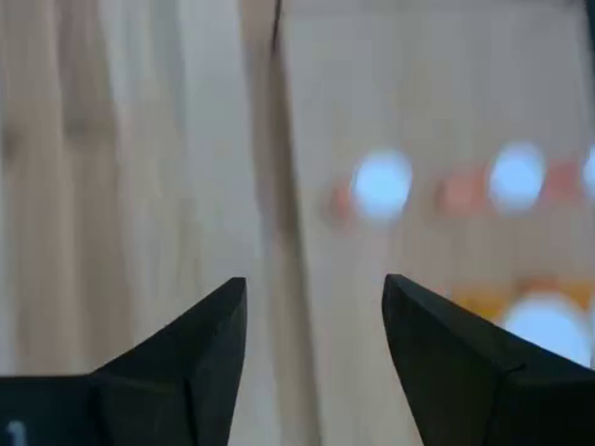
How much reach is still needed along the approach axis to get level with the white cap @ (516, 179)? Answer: 3.7 inches
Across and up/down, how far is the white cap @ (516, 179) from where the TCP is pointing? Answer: 4.1 inches to the right / 0.3 inches up
